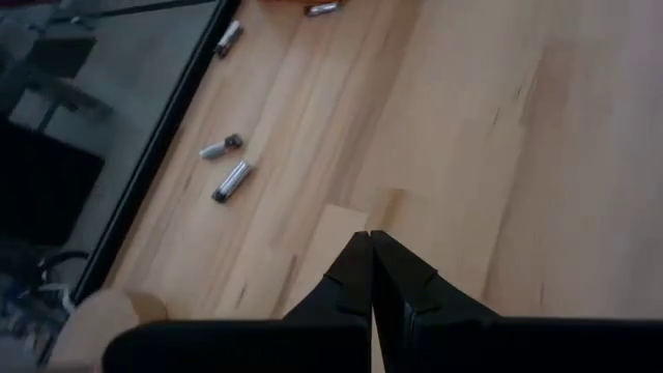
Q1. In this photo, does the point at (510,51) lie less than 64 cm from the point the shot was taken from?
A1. yes

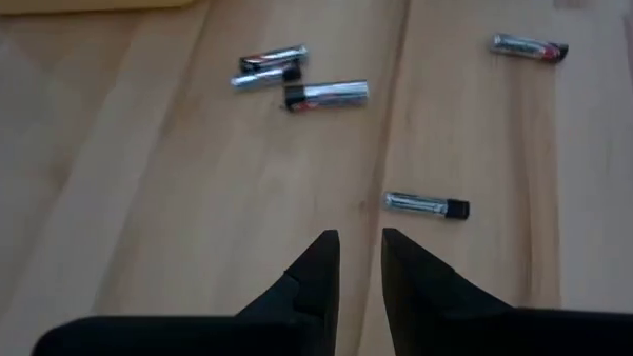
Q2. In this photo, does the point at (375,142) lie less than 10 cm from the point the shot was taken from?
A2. no

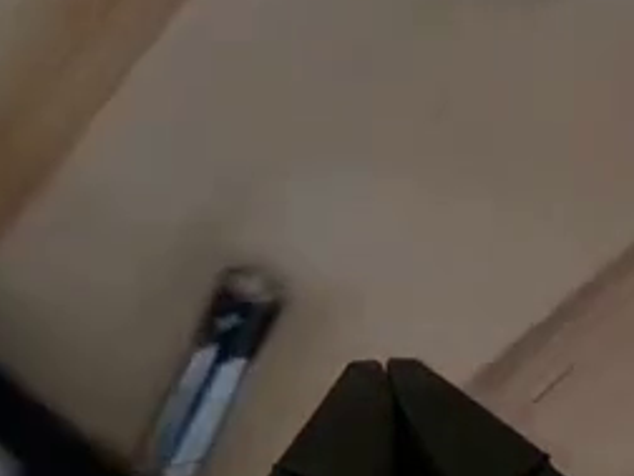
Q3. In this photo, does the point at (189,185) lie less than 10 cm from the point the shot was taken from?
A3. no

